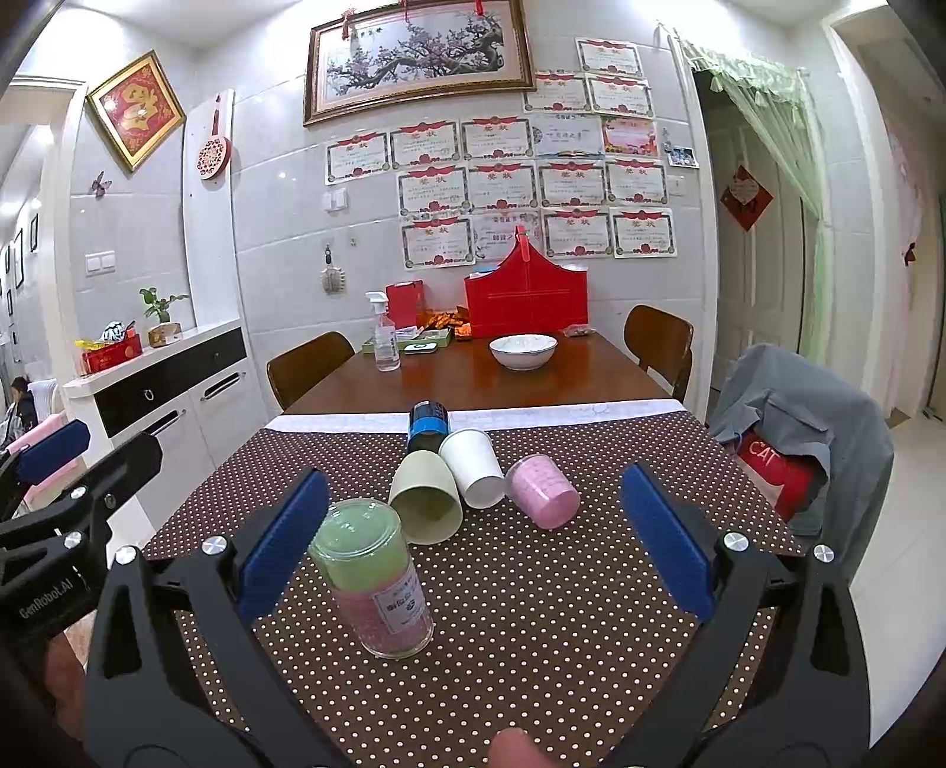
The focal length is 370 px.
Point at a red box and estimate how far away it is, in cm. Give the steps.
Pixel: (527, 296)
Endpoints: (463, 285), (586, 278)
Size in pixels = √((586 − 463)² + (285 − 278)²) = 123 px
Physical size ≈ 41.2 cm
Depth = focal length × physical size ÷ size in pixels = 370 × 41.2 ÷ 123 = 123.9 cm
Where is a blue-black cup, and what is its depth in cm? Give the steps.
Pixel: (429, 426)
Endpoints: (408, 426), (449, 426)
Size in pixels = 449 − 408 = 41 px
Physical size ≈ 5.8 cm
Depth = focal length × physical size ÷ size in pixels = 370 × 5.8 ÷ 41 = 52.3 cm
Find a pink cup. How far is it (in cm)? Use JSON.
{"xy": [541, 491], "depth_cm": 35.6}
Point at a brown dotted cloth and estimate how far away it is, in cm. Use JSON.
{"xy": [533, 591], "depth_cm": 28.5}
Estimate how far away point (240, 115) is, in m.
1.153
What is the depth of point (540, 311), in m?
1.188
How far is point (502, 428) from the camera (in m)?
0.600
